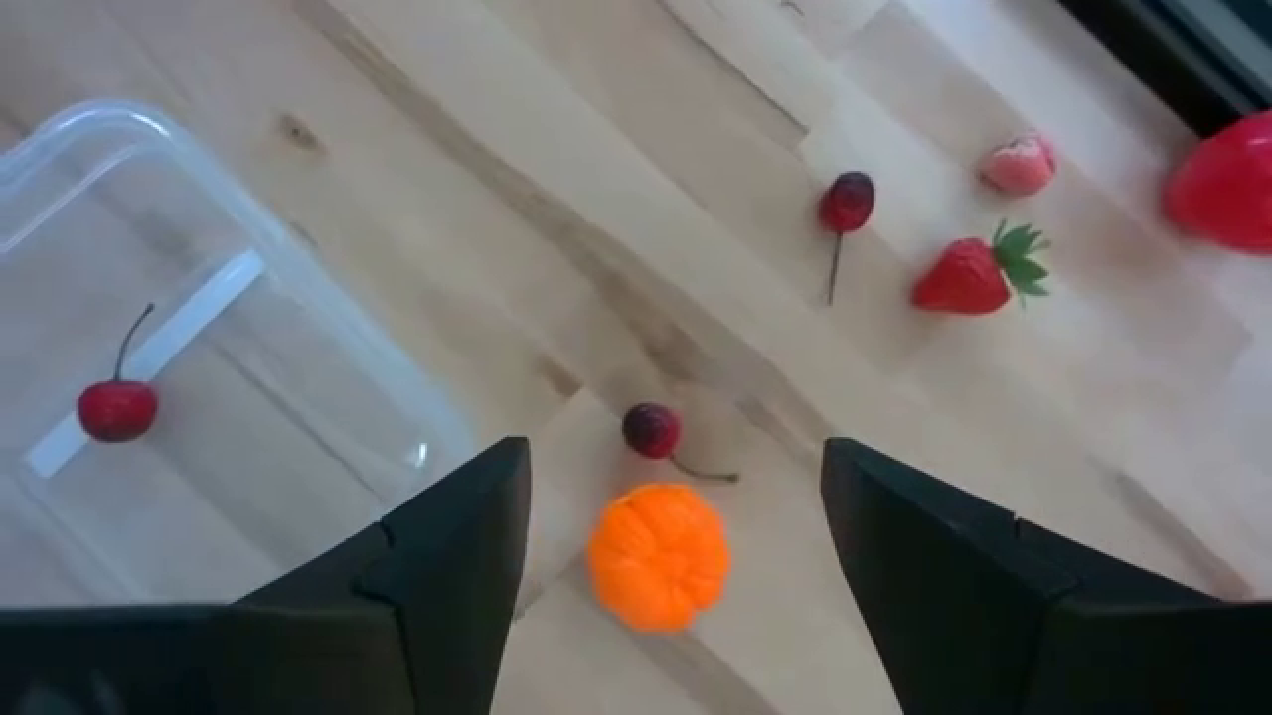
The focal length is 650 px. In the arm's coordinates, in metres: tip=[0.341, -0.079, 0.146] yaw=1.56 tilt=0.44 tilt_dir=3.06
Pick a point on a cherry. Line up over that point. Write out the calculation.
Cherry: at (650, 428)
Spot straight below the gripper: (650, 433)
Offset right in the image ≈ 0.000 m
Offset up in the image ≈ 0.002 m
Image right, in the arm's axes = (cos(yaw), sin(yaw)) = (cos(1.56), sin(1.56)) = (0.011, 1.000)
Image up, in the arm's axes = (-sin(yaw), cos(yaw)) = (-1.000, 0.011)
Move = offset right · image right + offset up · image up = 0.000 · (0.011, 1.000) + 0.002 · (-1.000, 0.011) = (-0.002, 0.000) m
Goal = tip + move = (0.341, -0.079) + (-0.002, 0.000) = (0.339, -0.079) m
Distance to move = √((-0.002)² + 0.000²) = 0.002 m
Already lined up (within 0.02 m)? 0.002 < 0.02, so yes
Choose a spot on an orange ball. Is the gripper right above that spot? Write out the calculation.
Orange ball: at (660, 557)
Spot straight below the gripper: (650, 433)
Offset right in the image ≈ 0.002 m
Offset up in the image ≈ -0.042 m
Image right, in the arm's axes = (cos(yaw), sin(yaw)) = (cos(1.56), sin(1.56)) = (0.011, 1.000)
Image up, in the arm's axes = (-sin(yaw), cos(yaw)) = (-1.000, 0.011)
Move = offset right · image right + offset up · image up = 0.002 · (0.011, 1.000) + (-0.042) · (-1.000, 0.011) = (0.042, 0.002) m
Goal = tip + move = (0.341, -0.079) + (0.042, 0.002) = (0.383, -0.077) m
Distance to move = √(0.042² + 0.002²) = 0.042 m
Lined up (within 0.02 m)? 0.042 ≥ 0.02, so no
